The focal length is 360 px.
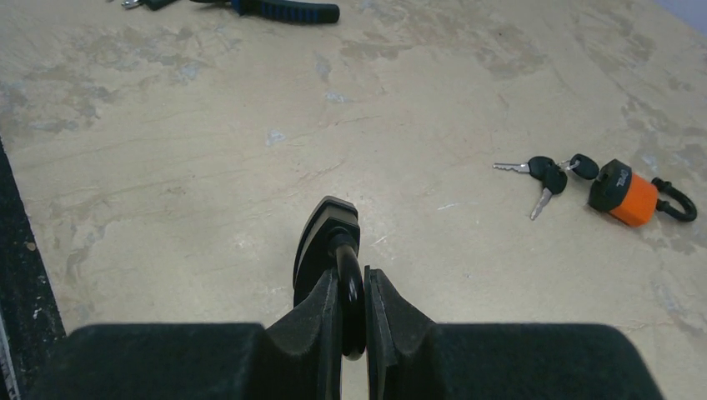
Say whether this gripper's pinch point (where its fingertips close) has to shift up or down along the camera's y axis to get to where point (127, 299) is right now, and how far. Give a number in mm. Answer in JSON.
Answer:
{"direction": "down", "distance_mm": 26}

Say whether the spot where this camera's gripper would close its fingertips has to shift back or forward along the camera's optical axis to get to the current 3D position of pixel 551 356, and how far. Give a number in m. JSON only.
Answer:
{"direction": "back", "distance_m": 0.114}

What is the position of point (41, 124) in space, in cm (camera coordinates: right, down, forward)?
(-25.6, -6.3, 28.8)

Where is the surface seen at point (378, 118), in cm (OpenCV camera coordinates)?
(1.6, -7.6, 32.4)

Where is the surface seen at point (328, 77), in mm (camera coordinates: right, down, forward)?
(-30, -120, 344)

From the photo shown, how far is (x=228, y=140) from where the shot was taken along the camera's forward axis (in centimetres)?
29.7

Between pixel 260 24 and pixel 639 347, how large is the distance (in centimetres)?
42.9

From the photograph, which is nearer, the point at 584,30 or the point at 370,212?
the point at 370,212

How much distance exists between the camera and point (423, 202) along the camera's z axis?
286 millimetres

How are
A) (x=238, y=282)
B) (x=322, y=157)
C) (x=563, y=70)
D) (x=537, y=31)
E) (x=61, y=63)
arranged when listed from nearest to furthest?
(x=238, y=282) < (x=322, y=157) < (x=61, y=63) < (x=563, y=70) < (x=537, y=31)

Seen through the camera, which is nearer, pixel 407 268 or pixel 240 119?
pixel 407 268

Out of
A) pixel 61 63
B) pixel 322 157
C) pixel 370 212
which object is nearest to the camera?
pixel 370 212

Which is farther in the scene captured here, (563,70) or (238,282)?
(563,70)

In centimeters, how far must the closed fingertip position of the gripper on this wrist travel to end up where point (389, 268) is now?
11.4

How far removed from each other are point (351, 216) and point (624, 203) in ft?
0.77

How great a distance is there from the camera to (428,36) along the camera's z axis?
1.276ft

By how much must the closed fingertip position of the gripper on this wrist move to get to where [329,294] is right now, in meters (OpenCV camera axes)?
(-0.007, -0.009, -0.039)

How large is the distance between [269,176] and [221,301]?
0.328ft

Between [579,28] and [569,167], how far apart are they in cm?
23.5

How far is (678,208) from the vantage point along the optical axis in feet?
1.01

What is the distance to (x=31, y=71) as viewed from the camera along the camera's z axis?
313 millimetres

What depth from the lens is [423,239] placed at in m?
0.27

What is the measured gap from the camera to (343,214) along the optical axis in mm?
175

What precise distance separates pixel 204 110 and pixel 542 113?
0.31m

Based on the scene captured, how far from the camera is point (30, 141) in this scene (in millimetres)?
279

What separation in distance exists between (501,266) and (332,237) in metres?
0.16

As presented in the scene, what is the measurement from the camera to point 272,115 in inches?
12.36
